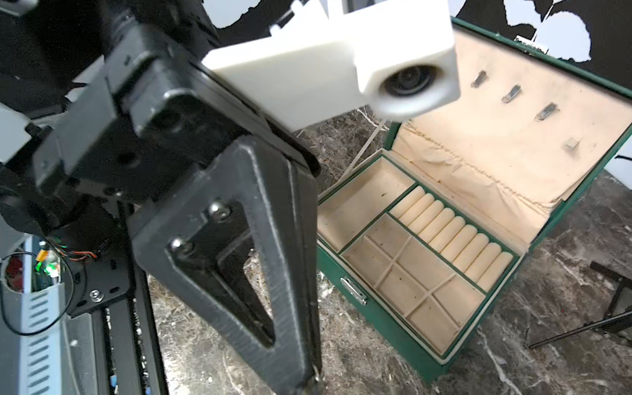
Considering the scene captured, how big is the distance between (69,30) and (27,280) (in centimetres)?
41.3

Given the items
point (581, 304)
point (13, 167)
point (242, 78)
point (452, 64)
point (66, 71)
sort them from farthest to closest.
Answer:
point (581, 304)
point (13, 167)
point (66, 71)
point (242, 78)
point (452, 64)

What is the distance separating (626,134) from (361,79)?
287 millimetres

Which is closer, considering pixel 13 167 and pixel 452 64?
pixel 452 64

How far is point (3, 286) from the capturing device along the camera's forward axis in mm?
407

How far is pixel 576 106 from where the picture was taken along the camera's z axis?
26.7cm

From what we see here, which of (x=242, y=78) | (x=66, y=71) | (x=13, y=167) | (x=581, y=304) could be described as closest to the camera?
(x=242, y=78)

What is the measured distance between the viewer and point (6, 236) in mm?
449

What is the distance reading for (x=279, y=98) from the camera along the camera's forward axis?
12.5 centimetres

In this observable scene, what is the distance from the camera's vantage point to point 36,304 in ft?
1.28

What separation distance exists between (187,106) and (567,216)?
0.53 meters

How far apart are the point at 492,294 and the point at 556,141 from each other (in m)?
0.16

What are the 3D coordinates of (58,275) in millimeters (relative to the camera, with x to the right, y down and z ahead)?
(-324, 94, 411)

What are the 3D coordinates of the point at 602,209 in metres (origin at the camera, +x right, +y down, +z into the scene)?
(0.439, 0.016, 0.428)

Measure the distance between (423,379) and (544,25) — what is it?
582mm

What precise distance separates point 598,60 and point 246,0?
60.8 centimetres

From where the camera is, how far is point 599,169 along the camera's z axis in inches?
10.16

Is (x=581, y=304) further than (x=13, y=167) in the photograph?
Yes

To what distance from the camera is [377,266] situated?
0.34 metres

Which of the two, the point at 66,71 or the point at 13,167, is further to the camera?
the point at 13,167

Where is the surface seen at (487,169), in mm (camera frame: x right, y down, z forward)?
(202, -30, 344)

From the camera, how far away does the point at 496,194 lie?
342 millimetres

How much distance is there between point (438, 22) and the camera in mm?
86
